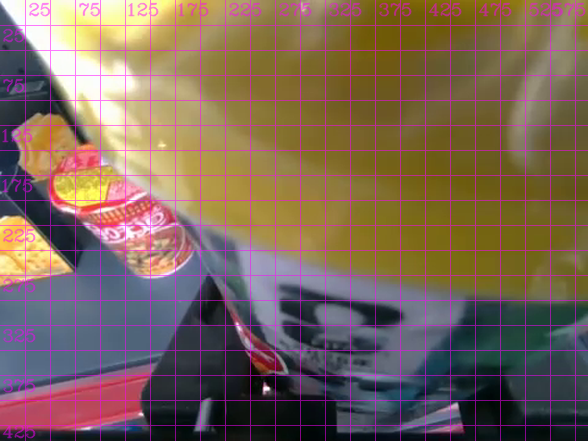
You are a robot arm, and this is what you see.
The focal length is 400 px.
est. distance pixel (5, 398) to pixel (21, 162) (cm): 25
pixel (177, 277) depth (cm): 36
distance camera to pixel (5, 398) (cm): 31
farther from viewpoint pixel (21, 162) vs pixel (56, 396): pixel (21, 162)
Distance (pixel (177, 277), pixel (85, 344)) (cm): 9
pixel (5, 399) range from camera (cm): 31
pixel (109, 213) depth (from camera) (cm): 29
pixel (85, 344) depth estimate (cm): 33
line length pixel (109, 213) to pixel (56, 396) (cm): 15
